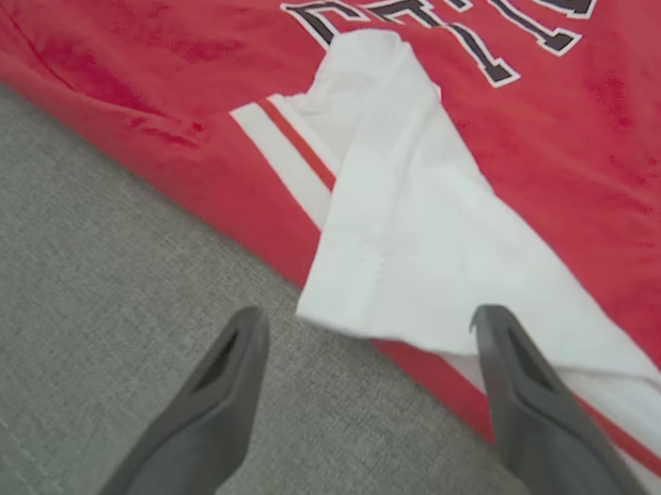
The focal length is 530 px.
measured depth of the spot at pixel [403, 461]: 12 centimeters.
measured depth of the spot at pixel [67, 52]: 18 centimeters.
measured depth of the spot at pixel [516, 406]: 8 centimeters.
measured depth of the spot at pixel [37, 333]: 15 centimeters.
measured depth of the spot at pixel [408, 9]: 20 centimeters.
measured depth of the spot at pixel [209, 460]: 8 centimeters.
